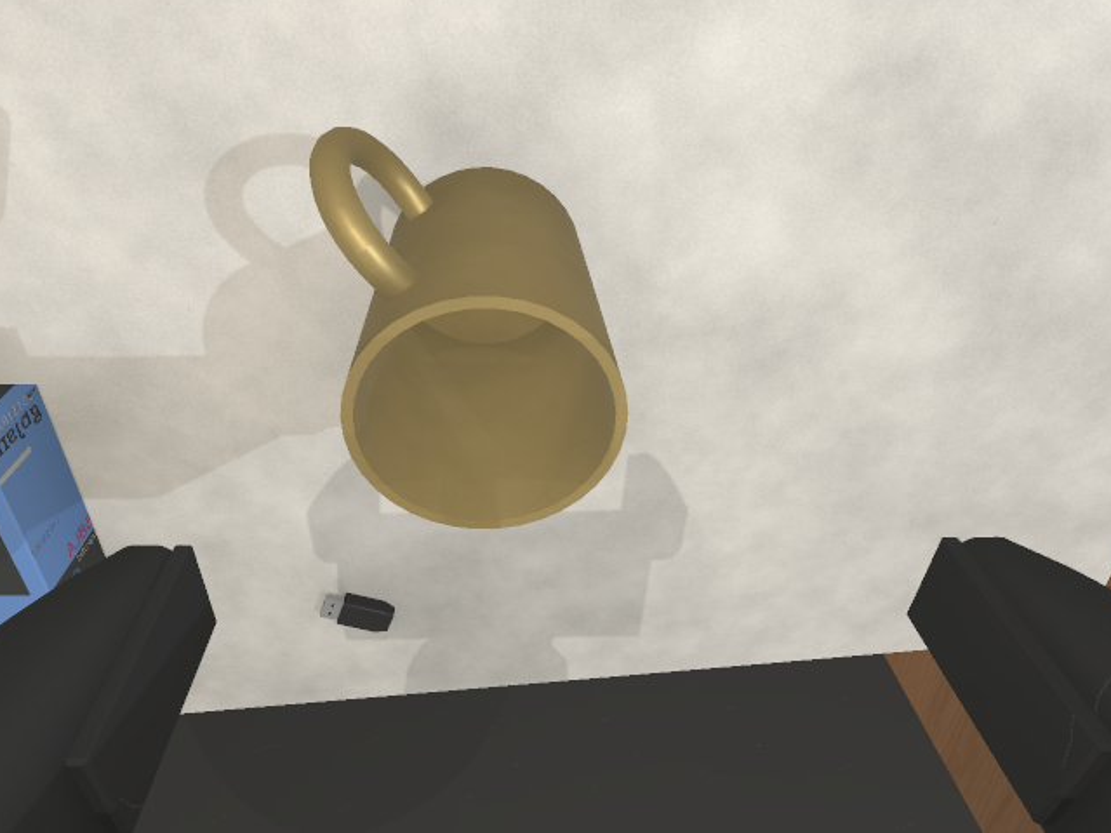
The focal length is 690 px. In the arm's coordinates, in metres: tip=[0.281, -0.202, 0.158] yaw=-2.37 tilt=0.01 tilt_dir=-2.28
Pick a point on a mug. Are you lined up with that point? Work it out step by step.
Mug: at (480, 374)
Going straight down, the gripper lands at: (518, 193)
Gap right in the image: about -0.013 m
Gap up in the image: about -0.060 m
Image right, in the arm's axes = (cos(yaw), sin(yaw)) = (cos(-2.37), sin(-2.37)) = (-0.717, -0.697)
Image up, in the arm's axes = (-sin(yaw), cos(yaw)) = (0.697, -0.717)
Move = gap right * image right + gap up * image up = -0.013 * (-0.717, -0.697) + (-0.060) * (0.697, -0.717) = (-0.032, 0.052) m
Target = tip + move = (0.281, -0.202) + (-0.032, 0.052) = (0.249, -0.150) m
Length of the move = sqrt((-0.032)^2 + 0.052^2) = 0.061 m
Lined up (within 0.02 m)? 0.061 >= 0.02, so no
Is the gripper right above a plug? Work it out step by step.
Plug: at (359, 613)
Going straight down, the gripper lands at: (518, 193)
Gap right in the image: about -0.076 m
Gap up in the image: about -0.210 m
Image right, in the arm's axes = (cos(yaw), sin(yaw)) = (cos(-2.37), sin(-2.37)) = (-0.717, -0.697)
Image up, in the arm's axes = (-sin(yaw), cos(yaw)) = (0.697, -0.717)
Move = gap right * image right + gap up * image up = -0.076 * (-0.717, -0.697) + (-0.210) * (0.697, -0.717) = (-0.092, 0.204) m
Target = tip + move = (0.281, -0.202) + (-0.092, 0.204) = (0.189, 0.002) m
Length of the move = sqrt((-0.092)^2 + 0.204^2) = 0.224 m
Lined up (within 0.02 m)? 0.224 >= 0.02, so no
